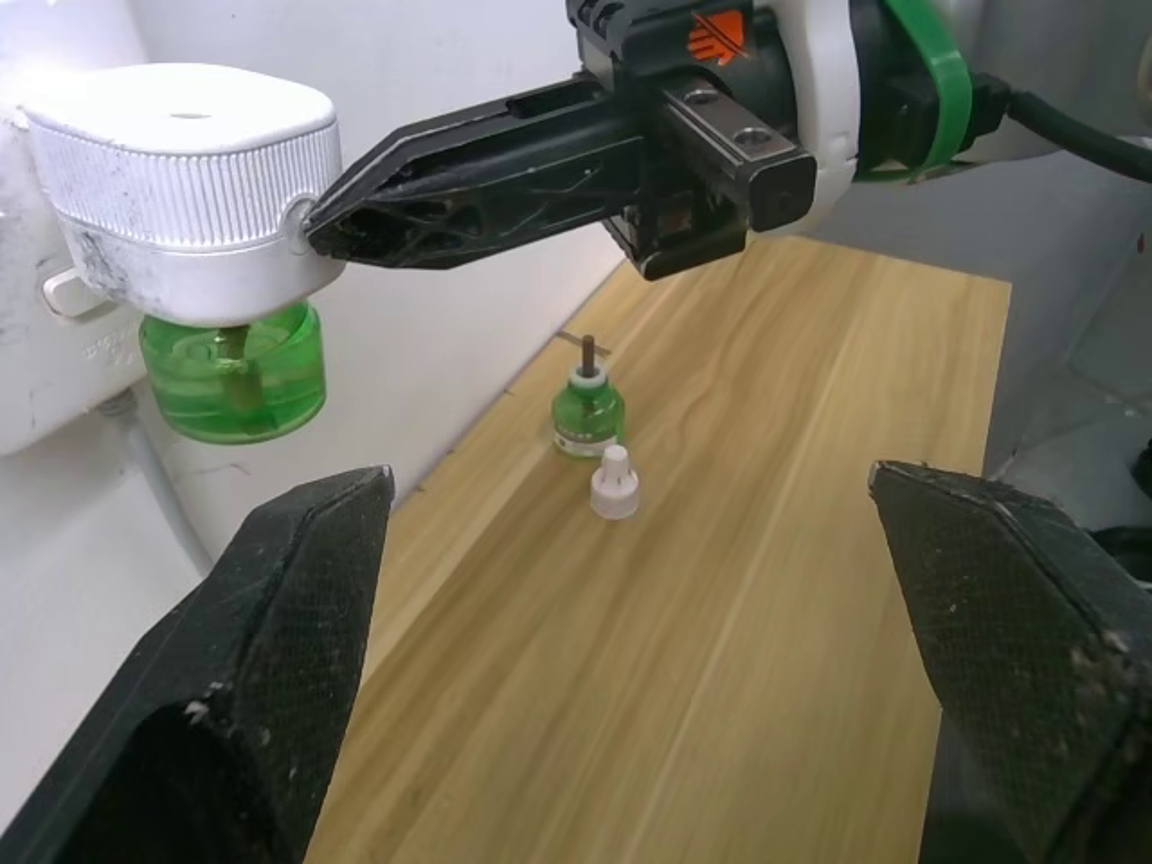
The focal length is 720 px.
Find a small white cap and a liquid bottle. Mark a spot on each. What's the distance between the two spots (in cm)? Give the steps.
Small white cap: pixel (614, 485), depth: about 38.6 cm
Liquid bottle: pixel (589, 409), depth: about 41.6 cm
Difference across the image: about 4.3 cm
Depth difference = 41.6 - 38.6 = 3.0 cm
Distance = sqrt(difference across the image^2 + depth difference^2) = sqrt(4.3^2 + 3.0^2) = 5.2 cm
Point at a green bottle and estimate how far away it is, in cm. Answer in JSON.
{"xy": [236, 368], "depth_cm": 16.8}
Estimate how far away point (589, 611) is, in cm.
34.6
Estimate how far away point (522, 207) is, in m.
0.151
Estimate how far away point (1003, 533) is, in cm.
7.4
